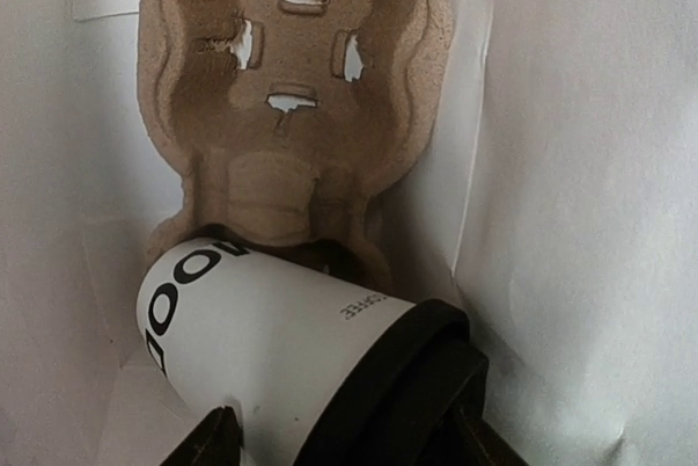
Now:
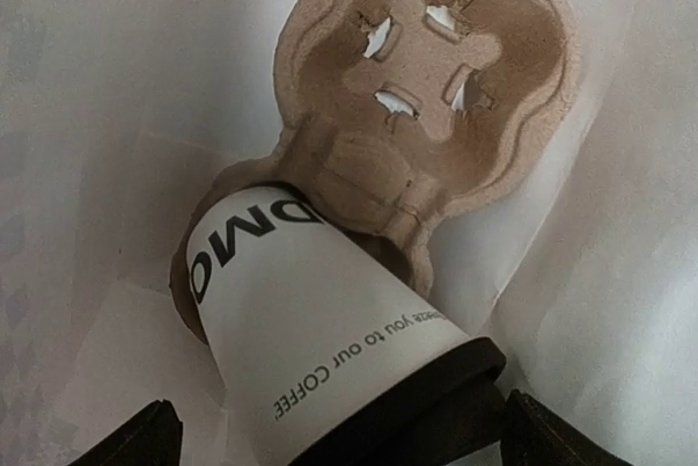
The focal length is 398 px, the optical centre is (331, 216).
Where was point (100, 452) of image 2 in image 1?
on the gripper
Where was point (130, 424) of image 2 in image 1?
on the gripper
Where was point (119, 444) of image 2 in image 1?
on the gripper
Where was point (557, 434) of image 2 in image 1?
on the gripper
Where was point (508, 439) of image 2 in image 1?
on the gripper
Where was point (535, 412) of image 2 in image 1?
on the gripper
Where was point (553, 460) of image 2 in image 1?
on the gripper
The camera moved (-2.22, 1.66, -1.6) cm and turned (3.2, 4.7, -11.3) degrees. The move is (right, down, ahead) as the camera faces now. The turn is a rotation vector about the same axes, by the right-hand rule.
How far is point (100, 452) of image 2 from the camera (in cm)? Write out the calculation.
Same point in image 1: it moves with the camera, so can't triangulate
Estimated depth ≈ 6.2 cm
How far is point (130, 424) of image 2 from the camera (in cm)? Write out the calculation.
Same point in image 1: it moves with the camera, so can't triangulate
Estimated depth ≈ 7.5 cm
